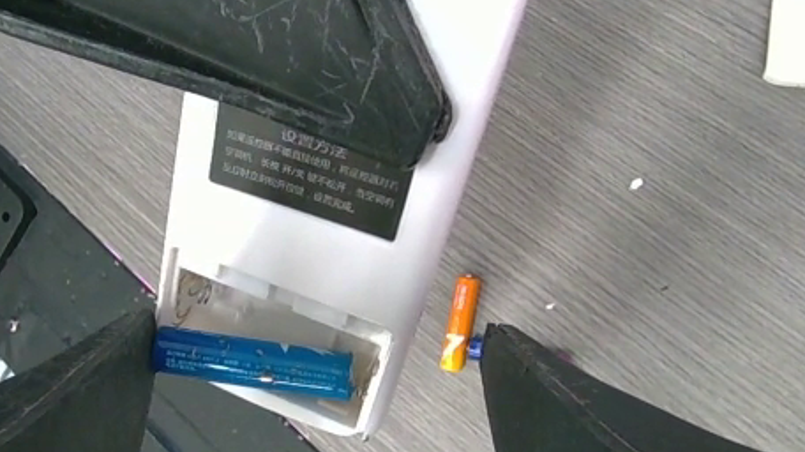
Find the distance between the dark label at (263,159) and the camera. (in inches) 4.9 inches
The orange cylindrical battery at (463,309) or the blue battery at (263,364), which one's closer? the blue battery
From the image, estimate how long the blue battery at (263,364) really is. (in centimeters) 4.0 centimeters
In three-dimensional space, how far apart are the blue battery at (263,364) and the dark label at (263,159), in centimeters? 4.1 centimeters
